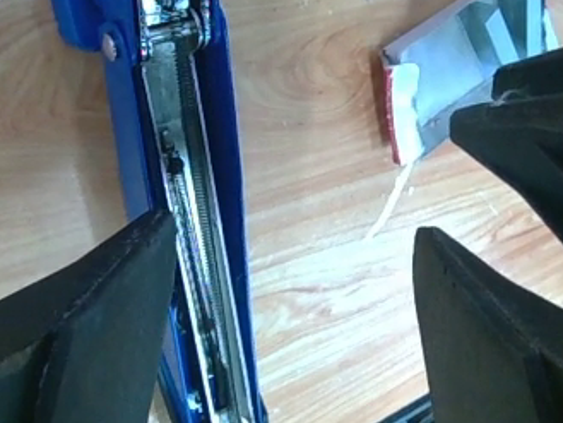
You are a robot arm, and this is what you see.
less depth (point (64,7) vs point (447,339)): Point (447,339)
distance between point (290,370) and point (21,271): 11 centimeters
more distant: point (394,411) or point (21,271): Point (394,411)
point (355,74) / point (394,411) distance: 17 centimeters
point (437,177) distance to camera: 25 centimeters
